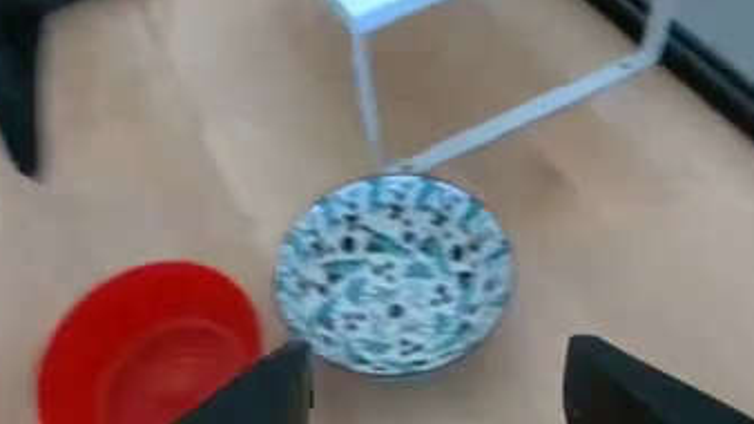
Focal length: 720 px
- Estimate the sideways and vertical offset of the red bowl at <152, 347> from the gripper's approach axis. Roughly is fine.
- Left by 5 inches; down by 6 inches
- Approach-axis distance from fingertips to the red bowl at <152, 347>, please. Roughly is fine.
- 11 inches
